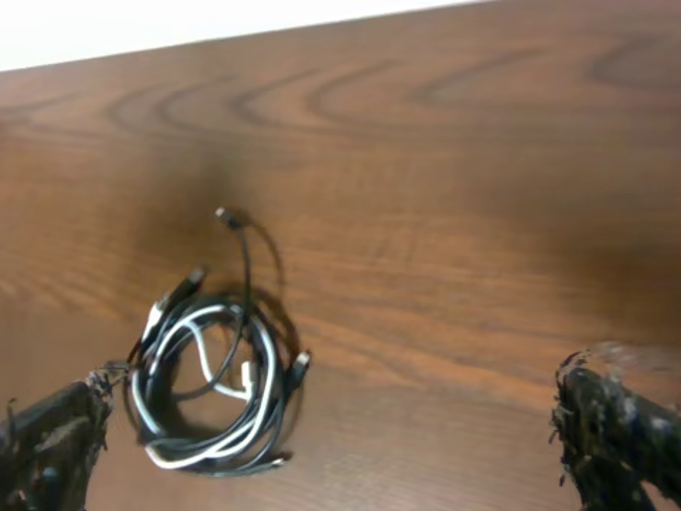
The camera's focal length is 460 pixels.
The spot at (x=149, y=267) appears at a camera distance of 440 millimeters.
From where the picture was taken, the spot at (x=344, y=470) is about 309 millimeters away.
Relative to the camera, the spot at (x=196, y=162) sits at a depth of 472 millimeters.
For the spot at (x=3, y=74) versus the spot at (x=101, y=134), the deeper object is the spot at (x=3, y=74).
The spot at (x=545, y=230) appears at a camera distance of 325 millimeters.
